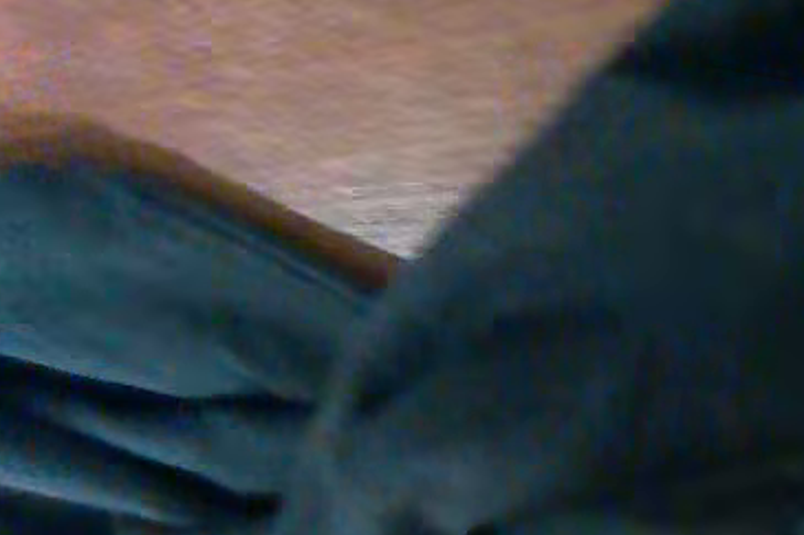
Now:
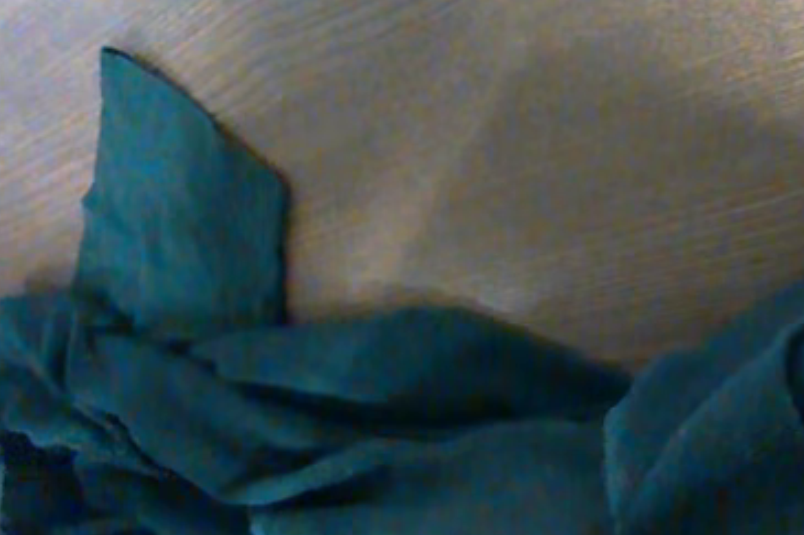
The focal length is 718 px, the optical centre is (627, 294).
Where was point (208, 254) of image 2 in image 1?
out of view
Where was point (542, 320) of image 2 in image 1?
[328, 212]
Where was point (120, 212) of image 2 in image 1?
out of view
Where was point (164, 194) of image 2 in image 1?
out of view
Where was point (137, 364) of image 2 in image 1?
out of view
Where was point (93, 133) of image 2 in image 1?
out of view
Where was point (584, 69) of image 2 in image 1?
out of view
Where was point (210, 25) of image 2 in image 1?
out of view
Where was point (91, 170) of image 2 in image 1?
out of view
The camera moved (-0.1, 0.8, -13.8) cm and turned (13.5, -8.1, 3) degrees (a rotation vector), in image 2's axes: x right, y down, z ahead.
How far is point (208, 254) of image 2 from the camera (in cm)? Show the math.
Same point in image 1: out of view, so can't triangulate
Depth by eye ≈ 33.3 cm
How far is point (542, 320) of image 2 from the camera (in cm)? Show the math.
Same point in image 1: (328, 212)
Lens distortion: small
Corrected for the turn = (328, 212) rotated by (-13.5, 8.1, -3) degrees = (441, 395)
Disparity in x = 441 - 542 = -101 px
Pixels from centre = 441 - 627 = -186 px
Depth = (focal length * move right - pixels from centre * move ahead) / disparity = (718 * (-0.1) - (-186) * (-13.8)) / (-101) = (-71.8 - 2566.8) / (-101) = -2638.6 / (-101) = 26.1 cm
